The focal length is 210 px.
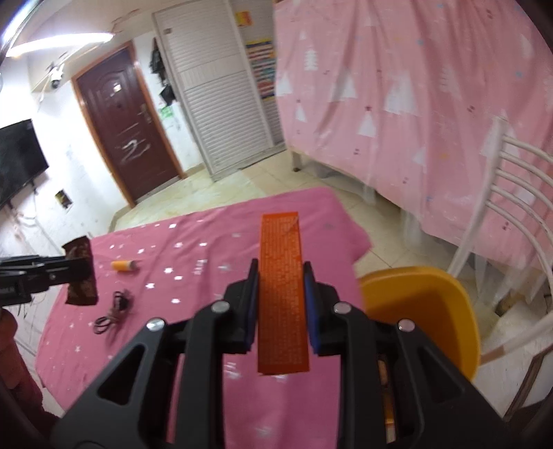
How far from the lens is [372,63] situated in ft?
2.56

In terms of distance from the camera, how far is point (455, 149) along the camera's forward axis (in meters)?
0.62

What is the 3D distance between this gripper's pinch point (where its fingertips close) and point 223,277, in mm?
113

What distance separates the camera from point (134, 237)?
12.94 inches

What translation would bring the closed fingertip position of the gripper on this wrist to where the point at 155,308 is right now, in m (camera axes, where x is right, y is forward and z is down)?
(-0.146, 0.070, 0.069)

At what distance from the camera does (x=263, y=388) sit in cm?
12.1

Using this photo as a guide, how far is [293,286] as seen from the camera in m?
0.10

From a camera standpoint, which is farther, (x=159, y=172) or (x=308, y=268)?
(x=159, y=172)

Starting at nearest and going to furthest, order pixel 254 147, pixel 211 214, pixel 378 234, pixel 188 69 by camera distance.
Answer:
pixel 211 214 → pixel 378 234 → pixel 188 69 → pixel 254 147

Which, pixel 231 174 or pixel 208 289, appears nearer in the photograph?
pixel 208 289

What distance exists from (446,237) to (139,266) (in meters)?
1.06

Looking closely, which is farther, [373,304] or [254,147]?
[254,147]

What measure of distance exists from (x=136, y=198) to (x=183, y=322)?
3.03 meters

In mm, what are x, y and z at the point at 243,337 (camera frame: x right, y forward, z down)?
(-13, 66, 43)

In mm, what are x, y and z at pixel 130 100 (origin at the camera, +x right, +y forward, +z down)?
(-1815, 1799, -1413)

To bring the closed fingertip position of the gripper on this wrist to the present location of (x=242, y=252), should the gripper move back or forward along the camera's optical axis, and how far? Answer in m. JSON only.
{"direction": "forward", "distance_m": 0.110}

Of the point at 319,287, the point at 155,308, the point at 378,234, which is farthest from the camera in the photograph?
the point at 378,234

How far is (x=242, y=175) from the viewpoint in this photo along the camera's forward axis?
2.16 meters

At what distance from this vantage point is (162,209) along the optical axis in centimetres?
206.1

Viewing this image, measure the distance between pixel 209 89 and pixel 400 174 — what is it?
1.82 m

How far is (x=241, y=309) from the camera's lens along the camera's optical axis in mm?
79

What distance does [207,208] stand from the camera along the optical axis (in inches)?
72.31

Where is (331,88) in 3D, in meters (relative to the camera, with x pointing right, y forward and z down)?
(0.305, 1.073, -0.767)

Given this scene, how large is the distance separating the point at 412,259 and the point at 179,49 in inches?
96.32

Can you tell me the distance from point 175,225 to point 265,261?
266 millimetres

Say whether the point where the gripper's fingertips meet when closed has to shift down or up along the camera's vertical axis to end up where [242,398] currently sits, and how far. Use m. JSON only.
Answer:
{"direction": "down", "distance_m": 0.101}

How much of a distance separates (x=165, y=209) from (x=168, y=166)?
2.458ft
